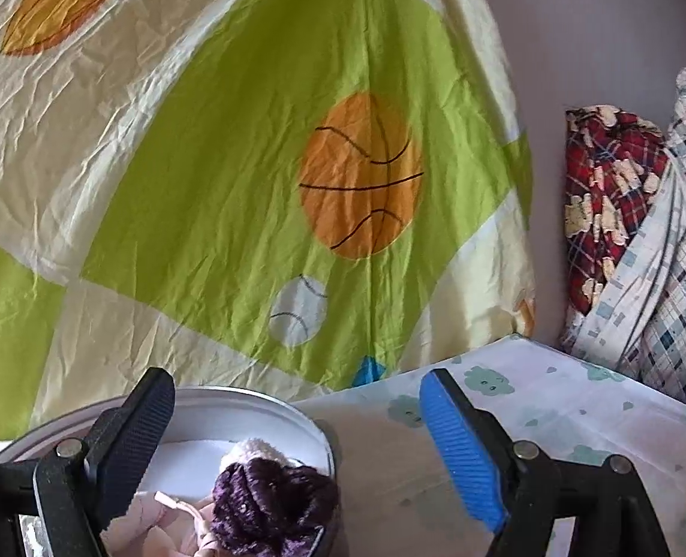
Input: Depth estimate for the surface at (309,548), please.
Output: I'd estimate 13 centimetres.
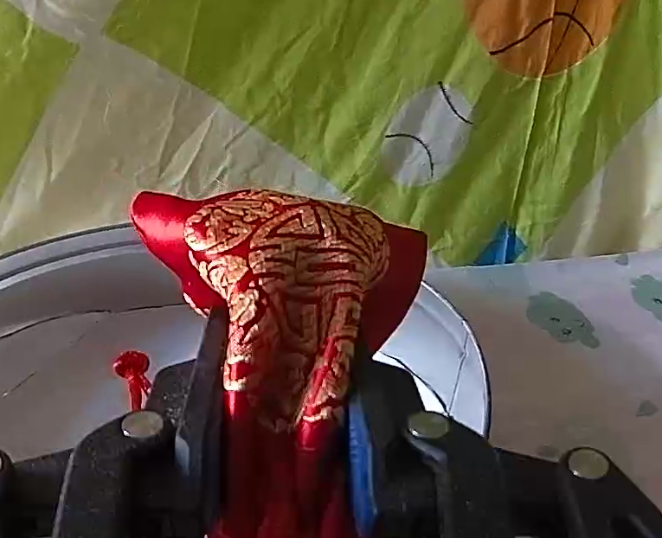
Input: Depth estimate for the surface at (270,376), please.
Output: I'd estimate 10 centimetres.
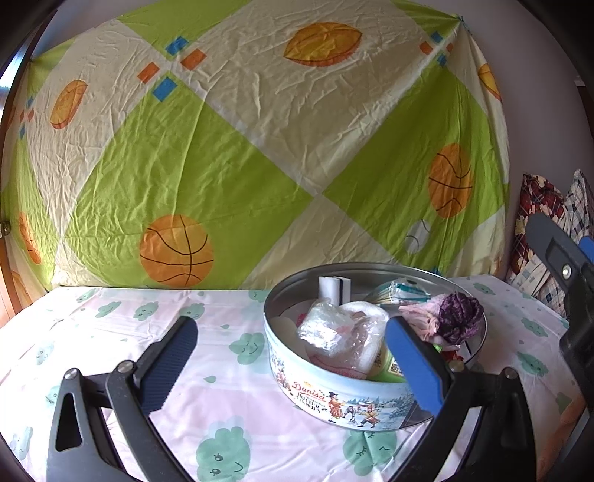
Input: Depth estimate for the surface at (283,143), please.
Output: I'd estimate 32 centimetres.
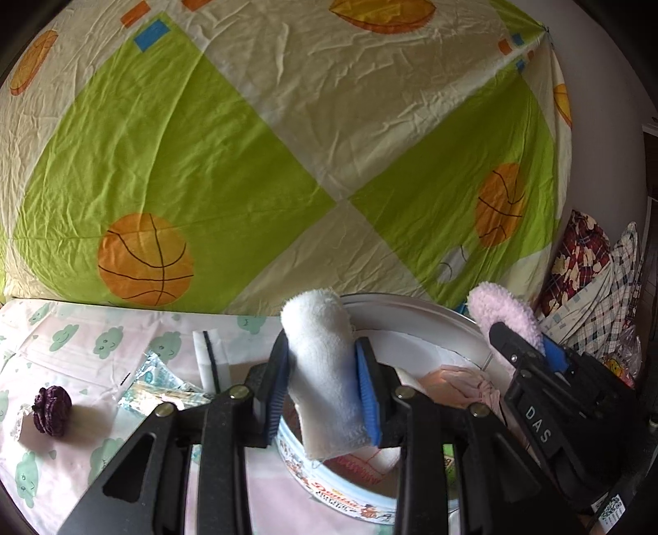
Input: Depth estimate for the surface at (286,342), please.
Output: I'd estimate 11 centimetres.
